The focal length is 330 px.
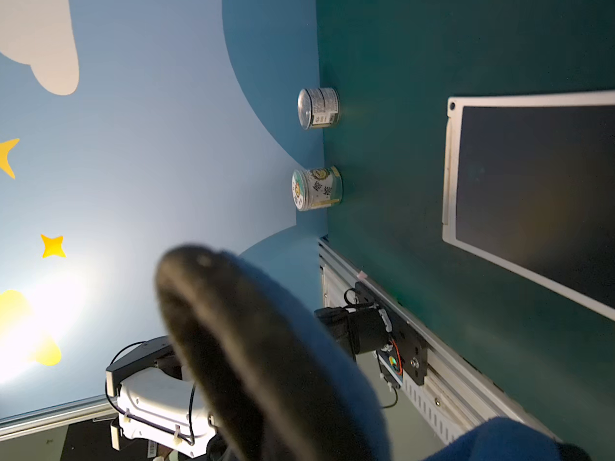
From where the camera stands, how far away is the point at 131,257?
0.71m

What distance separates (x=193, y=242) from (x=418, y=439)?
1.802 ft

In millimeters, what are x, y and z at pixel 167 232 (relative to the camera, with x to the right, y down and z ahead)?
(-326, 3, 726)

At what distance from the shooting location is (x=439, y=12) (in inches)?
14.37

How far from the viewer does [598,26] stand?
0.797 ft

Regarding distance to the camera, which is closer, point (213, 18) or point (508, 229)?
point (508, 229)

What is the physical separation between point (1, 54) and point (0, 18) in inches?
2.33

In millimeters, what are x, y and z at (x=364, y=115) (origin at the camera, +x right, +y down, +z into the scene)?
(93, -182, 549)

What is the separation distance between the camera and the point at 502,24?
0.30 metres

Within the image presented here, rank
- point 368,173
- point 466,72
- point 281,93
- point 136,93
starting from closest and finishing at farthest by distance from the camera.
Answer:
point 466,72
point 368,173
point 136,93
point 281,93

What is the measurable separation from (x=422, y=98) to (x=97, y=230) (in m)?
0.68

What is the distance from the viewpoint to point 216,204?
744 millimetres

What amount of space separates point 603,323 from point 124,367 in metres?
0.45

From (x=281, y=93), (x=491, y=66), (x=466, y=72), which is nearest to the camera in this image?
(x=491, y=66)

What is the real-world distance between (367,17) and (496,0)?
0.23 m

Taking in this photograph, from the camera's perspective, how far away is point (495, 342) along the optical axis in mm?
380

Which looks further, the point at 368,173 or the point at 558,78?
the point at 368,173

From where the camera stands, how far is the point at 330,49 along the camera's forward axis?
62.6 cm

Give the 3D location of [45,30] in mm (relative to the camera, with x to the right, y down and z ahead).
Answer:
(-507, -359, 548)

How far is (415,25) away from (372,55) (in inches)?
4.03

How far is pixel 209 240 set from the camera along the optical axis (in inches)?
29.97

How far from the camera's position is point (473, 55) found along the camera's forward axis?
1.106 ft

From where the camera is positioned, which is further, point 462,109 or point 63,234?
point 63,234
